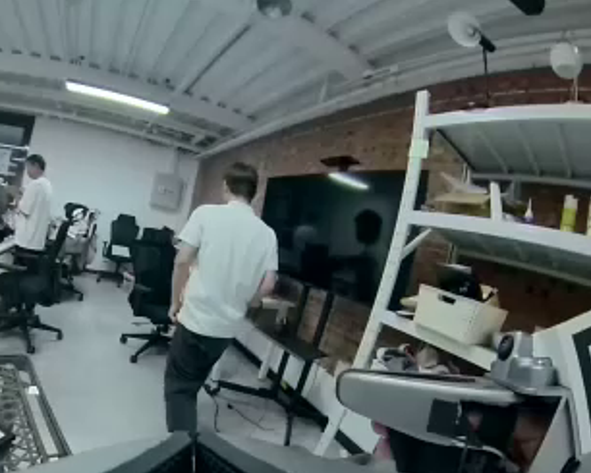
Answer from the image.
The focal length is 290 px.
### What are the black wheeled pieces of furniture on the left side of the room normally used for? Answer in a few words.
Sitting at a desk

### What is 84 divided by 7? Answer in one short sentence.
84 divided by 7 is 12.

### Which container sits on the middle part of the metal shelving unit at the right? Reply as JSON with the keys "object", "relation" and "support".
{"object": "cream-coloured basket", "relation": "on", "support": "shelf"}

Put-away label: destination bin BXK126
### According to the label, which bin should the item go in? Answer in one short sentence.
The item should go in bin BXK126.

### How far off is point [39, 190] from the white shirt @ [219, 290]?
2.05 m

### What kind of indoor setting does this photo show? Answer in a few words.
An office or workshop space

